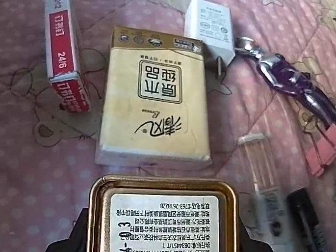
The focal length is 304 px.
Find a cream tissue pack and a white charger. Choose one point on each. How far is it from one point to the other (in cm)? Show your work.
Cream tissue pack: pixel (154, 100), depth ≈ 14.7 cm
White charger: pixel (210, 30), depth ≈ 18.2 cm
Difference across the image ≈ 6.1 cm
Depth difference = 18.2 - 14.7 = 3.5 cm
Distance = sqrt(difference across the image^2 + depth difference^2) = sqrt(6.1^2 + 3.5^2) = 7.0 cm
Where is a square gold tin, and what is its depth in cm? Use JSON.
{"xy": [161, 248], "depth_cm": 8.4}
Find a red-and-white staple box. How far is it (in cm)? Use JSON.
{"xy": [65, 52], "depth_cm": 13.1}
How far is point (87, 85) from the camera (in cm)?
16.9
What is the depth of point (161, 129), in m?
0.143
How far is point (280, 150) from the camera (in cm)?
18.3
